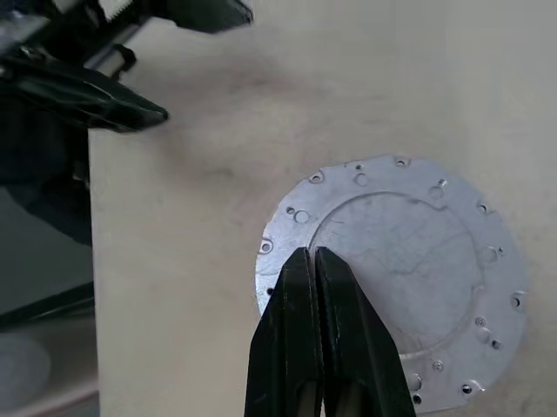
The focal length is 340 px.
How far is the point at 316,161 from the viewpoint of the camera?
0.201m

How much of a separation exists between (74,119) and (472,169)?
203 mm

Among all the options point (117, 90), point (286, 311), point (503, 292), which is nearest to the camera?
point (286, 311)

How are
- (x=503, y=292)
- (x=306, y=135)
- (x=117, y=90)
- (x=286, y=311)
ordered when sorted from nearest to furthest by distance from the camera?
(x=286, y=311) < (x=503, y=292) < (x=117, y=90) < (x=306, y=135)

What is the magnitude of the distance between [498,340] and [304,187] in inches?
2.80

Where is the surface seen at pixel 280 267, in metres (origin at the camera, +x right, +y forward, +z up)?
(0.002, 0.107, -0.019)

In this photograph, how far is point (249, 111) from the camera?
0.229 meters

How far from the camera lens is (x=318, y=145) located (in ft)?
0.679

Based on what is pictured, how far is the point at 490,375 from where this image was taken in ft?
0.298

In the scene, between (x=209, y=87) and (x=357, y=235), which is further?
(x=209, y=87)

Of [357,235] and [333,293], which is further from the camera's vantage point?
[357,235]

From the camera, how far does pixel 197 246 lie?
184 mm

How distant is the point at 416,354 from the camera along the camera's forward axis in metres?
0.094

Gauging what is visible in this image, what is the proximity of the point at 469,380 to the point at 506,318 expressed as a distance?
0.020 m

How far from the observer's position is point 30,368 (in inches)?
11.59

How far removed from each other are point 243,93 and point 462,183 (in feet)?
0.559

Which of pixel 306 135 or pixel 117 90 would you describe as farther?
pixel 306 135

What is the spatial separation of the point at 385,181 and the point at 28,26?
0.571ft

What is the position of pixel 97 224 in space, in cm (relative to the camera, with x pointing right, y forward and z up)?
(-10.5, 20.2, -1.0)

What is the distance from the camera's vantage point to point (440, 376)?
3.63 inches

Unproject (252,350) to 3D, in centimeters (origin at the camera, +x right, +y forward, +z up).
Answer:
(-0.4, 6.6, -2.8)

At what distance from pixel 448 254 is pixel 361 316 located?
0.155 feet

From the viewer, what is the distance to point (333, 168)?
0.113 metres
